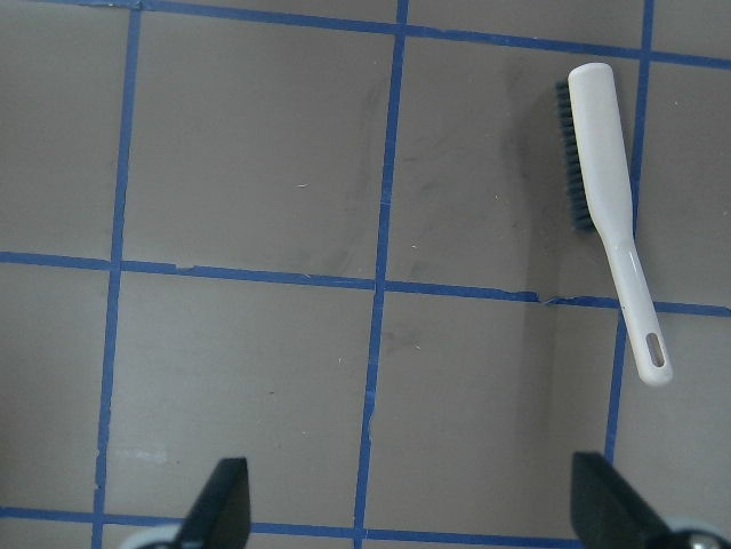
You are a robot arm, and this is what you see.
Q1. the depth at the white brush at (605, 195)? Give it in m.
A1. 0.451 m

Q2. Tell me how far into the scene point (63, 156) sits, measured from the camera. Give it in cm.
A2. 48.0 cm

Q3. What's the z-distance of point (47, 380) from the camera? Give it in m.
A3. 0.486 m

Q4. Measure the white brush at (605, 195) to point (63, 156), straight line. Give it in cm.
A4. 48.2 cm

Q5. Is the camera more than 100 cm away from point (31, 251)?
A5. no

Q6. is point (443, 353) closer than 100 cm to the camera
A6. yes

